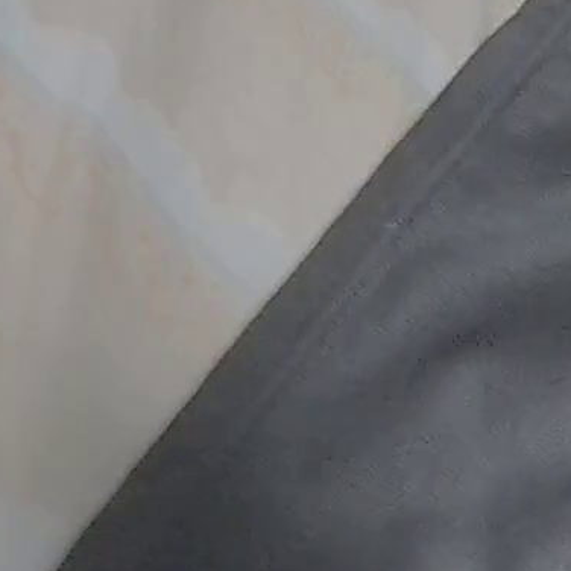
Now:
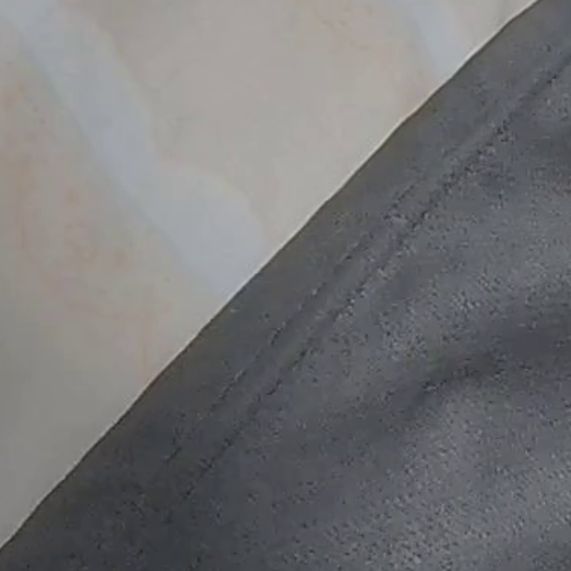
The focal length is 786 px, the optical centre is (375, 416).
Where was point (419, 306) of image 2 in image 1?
[422, 295]
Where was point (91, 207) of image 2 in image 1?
[160, 244]
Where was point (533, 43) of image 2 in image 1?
[507, 63]
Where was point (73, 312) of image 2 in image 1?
[154, 324]
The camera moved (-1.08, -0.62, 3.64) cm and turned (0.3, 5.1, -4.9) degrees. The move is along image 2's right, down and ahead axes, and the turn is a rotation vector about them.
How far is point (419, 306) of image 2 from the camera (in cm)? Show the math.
Match in image 1: (422, 295)
Lens distortion: small
With the camera's turn undone = (422, 295) rotated by (-0.3, -5.1, 4.9) degrees = (362, 301)
Parallax in x = 362 - 419 = -57 px
Pixels from centre = 362 - 375 = -13 px
Depth = (focal length * move right - pixels from centre * move ahead) / parallax = (786 * (-1.08) - (-13) * 3.64) / (-57) = (-848.88 - (-47.32)) / (-57) = -801.56 / (-57) = 14.1 cm
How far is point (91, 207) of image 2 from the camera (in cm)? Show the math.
Match in image 1: (160, 244)
Lens distortion: too large to triangulate
Estimated depth: about 11.1 cm
